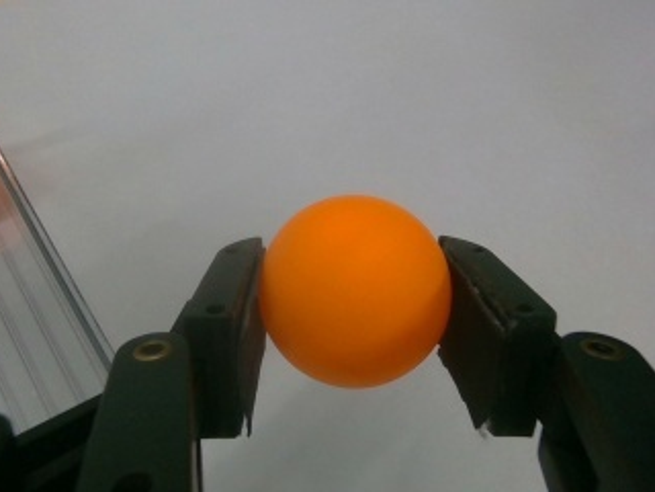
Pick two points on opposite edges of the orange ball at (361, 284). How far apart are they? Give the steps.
True size: about 3.5 cm
Edge pixels: (288, 358), (421, 224)
Size in pixels = sqrt((421 - 288)^2 + (358 - 224)^2) = 189 px
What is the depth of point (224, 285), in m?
0.082
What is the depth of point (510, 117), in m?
0.298
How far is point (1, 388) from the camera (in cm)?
16.5
